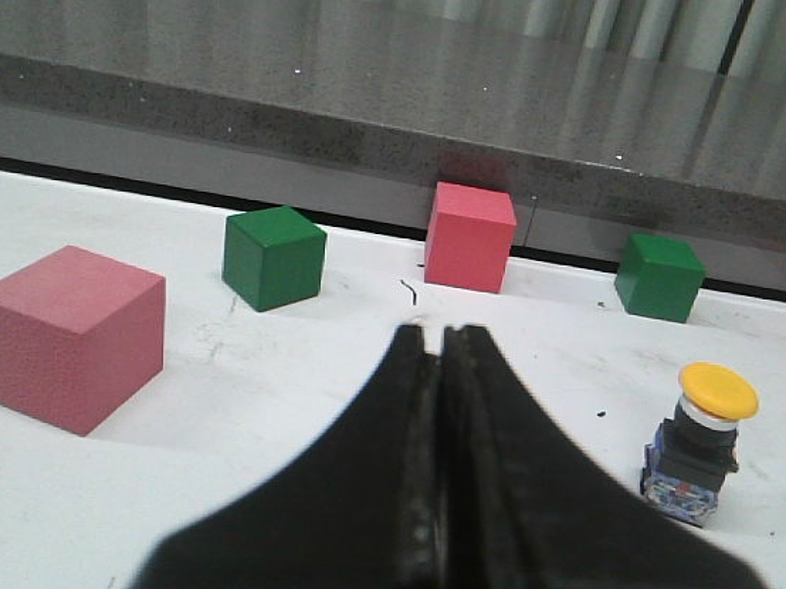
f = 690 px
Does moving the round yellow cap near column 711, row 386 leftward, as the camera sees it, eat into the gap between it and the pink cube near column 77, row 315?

yes

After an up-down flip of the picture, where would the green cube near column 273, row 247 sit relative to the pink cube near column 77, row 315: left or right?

right

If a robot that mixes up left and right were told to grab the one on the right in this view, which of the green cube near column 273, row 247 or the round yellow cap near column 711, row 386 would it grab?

the green cube

